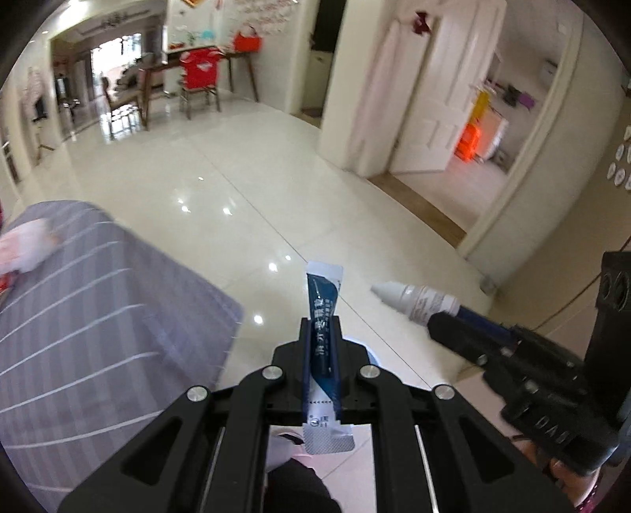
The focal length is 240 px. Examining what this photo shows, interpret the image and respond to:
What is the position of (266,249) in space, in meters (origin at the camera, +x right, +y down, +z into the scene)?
(-0.234, -0.074, 1.082)

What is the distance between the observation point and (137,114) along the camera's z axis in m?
2.053

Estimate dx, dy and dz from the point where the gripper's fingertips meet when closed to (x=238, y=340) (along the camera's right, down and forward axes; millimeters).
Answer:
(-282, 233, 675)

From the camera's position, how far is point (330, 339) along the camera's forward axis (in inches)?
4.11

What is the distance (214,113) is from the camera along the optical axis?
2.137 meters

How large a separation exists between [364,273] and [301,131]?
161.0 cm

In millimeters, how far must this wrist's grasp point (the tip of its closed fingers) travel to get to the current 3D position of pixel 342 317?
826

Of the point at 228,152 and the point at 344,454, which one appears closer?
the point at 344,454

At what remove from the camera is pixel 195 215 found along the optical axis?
45.18 inches

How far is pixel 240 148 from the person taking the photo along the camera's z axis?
164.9 centimetres

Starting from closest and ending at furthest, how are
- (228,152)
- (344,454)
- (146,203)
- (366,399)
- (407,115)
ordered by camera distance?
(366,399)
(344,454)
(146,203)
(407,115)
(228,152)

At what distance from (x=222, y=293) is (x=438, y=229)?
1.385 meters

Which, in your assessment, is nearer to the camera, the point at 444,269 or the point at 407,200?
the point at 444,269

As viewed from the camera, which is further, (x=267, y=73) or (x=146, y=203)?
(x=267, y=73)

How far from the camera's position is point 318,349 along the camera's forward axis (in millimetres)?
104

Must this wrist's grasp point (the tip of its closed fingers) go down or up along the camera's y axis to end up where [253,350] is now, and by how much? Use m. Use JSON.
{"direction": "down", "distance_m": 0.262}

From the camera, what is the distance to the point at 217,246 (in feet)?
3.425

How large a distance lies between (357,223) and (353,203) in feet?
0.571

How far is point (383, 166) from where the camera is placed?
1667mm

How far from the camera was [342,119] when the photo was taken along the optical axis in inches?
54.15

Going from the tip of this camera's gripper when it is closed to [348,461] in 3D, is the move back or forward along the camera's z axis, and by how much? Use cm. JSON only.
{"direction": "forward", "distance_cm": 46.8}

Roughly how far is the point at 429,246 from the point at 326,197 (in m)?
0.664

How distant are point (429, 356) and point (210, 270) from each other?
0.984 m

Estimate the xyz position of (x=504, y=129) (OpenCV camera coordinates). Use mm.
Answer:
(2656, -1934, 2260)

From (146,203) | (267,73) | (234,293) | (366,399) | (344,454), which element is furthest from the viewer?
(267,73)

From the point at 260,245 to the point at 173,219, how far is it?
1.713ft

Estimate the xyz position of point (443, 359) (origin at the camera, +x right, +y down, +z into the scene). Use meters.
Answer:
(0.534, 0.397, 0.878)
